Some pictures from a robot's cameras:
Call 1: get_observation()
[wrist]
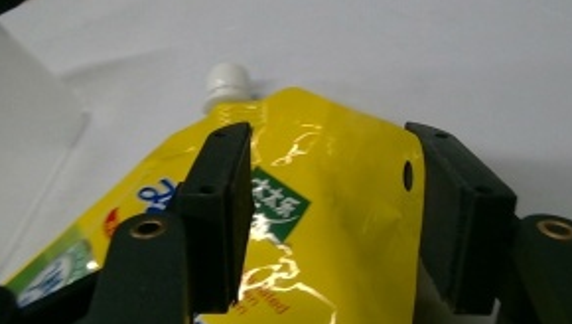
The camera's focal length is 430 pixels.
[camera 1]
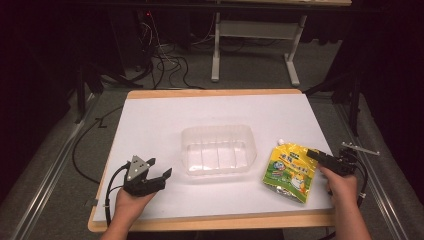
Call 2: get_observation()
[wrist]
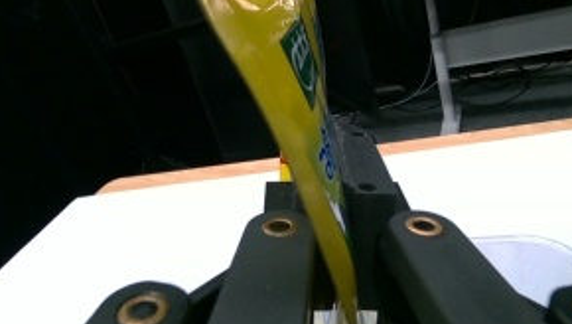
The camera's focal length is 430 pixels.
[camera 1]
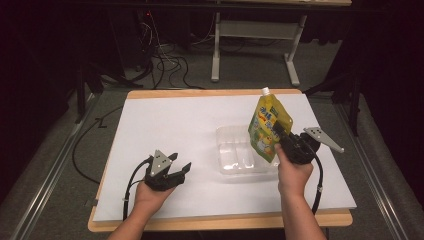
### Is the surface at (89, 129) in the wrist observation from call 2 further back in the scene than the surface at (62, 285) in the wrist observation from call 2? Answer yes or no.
yes

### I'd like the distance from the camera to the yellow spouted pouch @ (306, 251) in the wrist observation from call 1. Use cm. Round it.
approximately 13 cm

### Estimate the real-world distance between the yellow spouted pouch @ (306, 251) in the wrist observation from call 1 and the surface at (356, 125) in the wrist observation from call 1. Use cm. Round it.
approximately 4 cm

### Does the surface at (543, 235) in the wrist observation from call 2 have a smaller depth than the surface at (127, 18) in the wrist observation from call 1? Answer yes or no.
yes

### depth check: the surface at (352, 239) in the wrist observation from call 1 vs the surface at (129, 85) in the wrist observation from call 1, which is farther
the surface at (129, 85) in the wrist observation from call 1

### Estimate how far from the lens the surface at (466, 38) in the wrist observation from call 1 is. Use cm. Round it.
approximately 16 cm

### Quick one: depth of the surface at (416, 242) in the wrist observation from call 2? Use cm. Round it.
approximately 7 cm

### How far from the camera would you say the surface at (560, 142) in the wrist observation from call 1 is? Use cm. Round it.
approximately 13 cm

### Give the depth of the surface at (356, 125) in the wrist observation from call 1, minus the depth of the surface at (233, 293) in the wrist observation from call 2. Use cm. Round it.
8 cm

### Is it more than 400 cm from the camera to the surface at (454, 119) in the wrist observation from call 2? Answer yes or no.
no

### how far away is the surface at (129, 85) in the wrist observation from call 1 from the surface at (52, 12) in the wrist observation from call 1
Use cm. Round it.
approximately 27 cm

